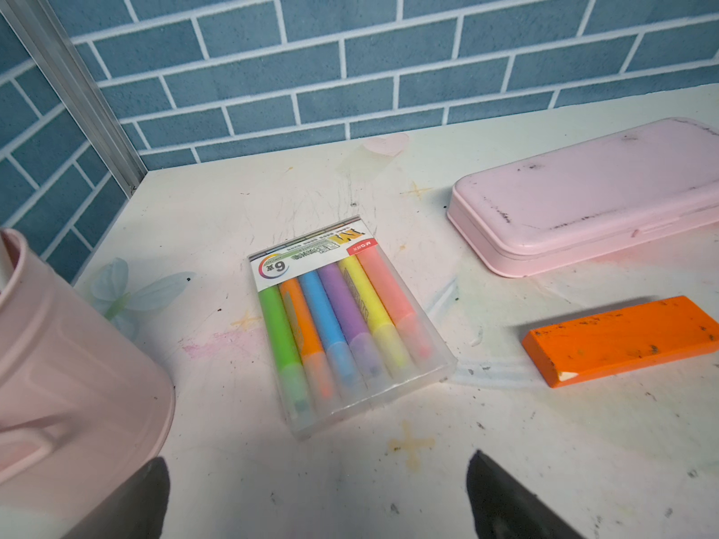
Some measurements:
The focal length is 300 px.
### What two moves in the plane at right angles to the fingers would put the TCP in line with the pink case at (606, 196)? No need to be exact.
194 mm right, then 47 mm up

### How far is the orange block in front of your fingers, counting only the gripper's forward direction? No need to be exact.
70 mm

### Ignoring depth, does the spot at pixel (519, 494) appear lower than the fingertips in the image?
yes

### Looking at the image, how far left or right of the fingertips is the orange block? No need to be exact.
166 mm right

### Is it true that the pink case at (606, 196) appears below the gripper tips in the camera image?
no

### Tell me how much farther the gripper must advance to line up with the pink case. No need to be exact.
145 mm

